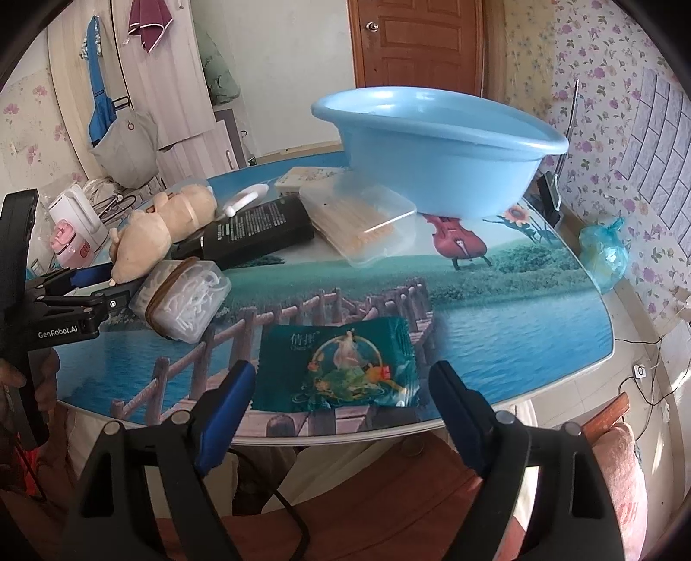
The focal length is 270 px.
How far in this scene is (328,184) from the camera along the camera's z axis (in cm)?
21.3

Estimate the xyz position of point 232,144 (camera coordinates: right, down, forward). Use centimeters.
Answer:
(-56.8, -76.1, 114.4)

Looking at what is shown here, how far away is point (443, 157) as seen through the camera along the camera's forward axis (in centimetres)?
15.1

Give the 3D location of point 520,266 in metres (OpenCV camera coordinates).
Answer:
(0.141, -0.020, 0.176)

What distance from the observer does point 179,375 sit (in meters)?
0.142

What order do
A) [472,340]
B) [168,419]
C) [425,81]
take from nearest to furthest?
[168,419], [472,340], [425,81]

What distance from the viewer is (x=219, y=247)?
0.602ft

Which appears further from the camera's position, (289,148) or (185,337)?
(289,148)

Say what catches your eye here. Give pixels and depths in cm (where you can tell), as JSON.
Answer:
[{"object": "blue basin", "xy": [436, 146], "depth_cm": 14.2}, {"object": "dark green sachet", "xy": [346, 367], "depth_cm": 12.9}, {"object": "blue bag", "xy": [605, 253]}]

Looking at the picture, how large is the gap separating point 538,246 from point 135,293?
34.7 centimetres

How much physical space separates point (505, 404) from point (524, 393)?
1.4cm

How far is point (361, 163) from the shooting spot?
20.8 centimetres

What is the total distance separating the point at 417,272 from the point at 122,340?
24.3 centimetres

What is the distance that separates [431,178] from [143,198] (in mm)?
1010

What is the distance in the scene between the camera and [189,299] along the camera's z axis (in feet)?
0.473

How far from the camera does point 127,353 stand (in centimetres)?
15.4

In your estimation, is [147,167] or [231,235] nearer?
[231,235]

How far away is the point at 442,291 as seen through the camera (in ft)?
0.550
